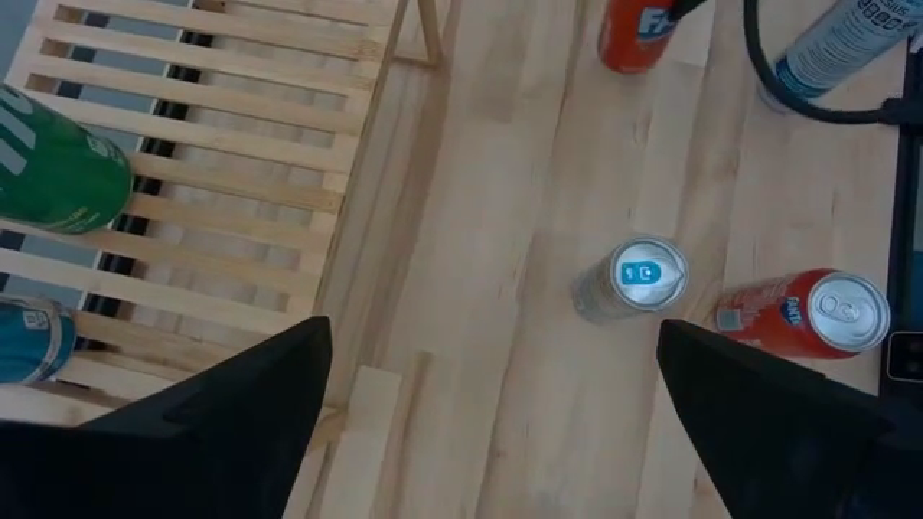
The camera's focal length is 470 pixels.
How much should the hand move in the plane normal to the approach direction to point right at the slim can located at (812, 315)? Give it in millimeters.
It's 230 mm right and 86 mm down.
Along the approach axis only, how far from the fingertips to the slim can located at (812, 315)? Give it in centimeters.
Close to 19.3 cm.
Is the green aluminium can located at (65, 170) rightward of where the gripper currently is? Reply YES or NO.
NO
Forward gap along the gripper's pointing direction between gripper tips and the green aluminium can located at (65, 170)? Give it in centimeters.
15.1 cm.
